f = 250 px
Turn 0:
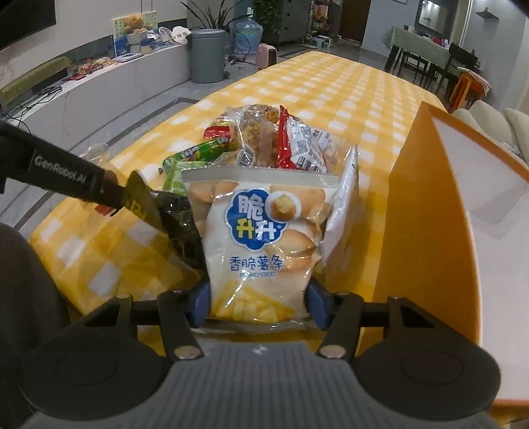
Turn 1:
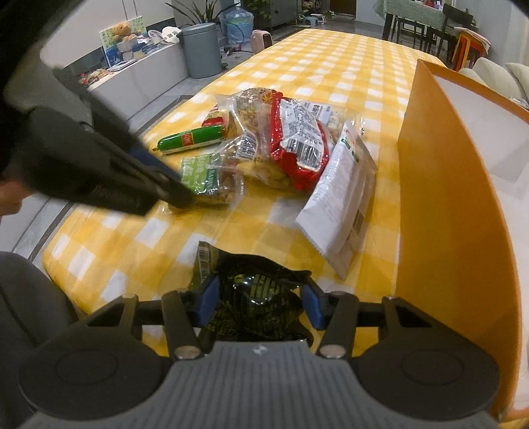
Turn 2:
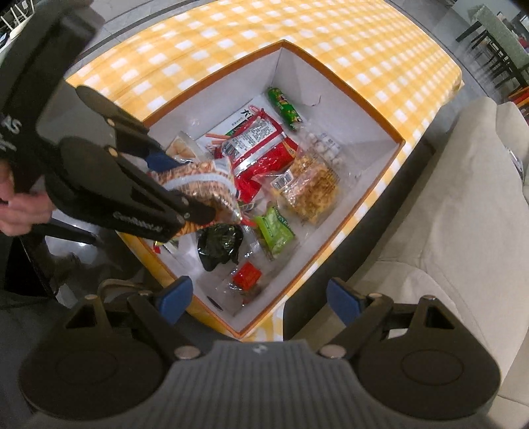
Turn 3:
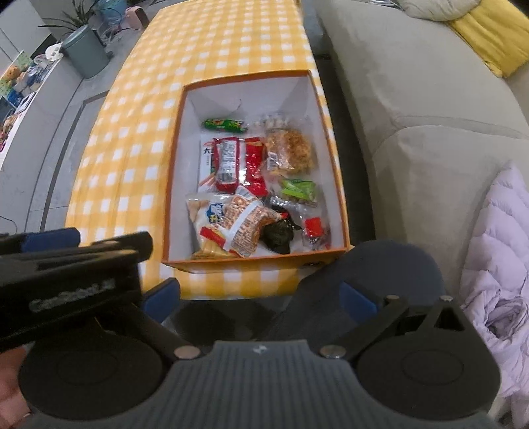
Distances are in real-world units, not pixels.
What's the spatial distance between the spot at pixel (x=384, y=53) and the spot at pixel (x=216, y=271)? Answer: about 71.8 cm
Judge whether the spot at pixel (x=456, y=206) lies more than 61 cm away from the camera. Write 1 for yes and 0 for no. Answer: 0
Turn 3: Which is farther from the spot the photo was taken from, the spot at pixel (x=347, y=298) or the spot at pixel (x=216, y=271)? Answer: the spot at pixel (x=216, y=271)
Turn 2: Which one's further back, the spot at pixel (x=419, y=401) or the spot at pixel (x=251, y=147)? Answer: the spot at pixel (x=251, y=147)
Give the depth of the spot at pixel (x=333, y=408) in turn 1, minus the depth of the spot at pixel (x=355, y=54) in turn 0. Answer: -320.9 cm
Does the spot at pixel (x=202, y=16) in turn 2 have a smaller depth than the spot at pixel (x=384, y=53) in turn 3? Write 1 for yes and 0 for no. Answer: 1
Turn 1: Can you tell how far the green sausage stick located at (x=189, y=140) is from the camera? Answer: about 26.1 cm
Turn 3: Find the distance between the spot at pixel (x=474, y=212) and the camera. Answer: about 34.8 cm
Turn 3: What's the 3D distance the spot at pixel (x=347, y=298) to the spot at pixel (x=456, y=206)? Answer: about 42.1 cm
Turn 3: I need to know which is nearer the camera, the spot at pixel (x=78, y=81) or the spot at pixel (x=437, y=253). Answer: the spot at pixel (x=437, y=253)
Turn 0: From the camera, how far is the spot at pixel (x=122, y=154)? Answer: about 28.3 cm
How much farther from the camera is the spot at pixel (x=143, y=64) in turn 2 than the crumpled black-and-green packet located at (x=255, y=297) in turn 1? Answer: 24.2 cm
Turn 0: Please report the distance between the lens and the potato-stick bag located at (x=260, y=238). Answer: about 12.8 cm
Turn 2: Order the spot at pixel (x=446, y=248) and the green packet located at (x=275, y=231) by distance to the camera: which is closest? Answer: the green packet located at (x=275, y=231)
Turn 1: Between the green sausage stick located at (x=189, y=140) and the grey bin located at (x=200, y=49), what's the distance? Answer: about 155.8 cm
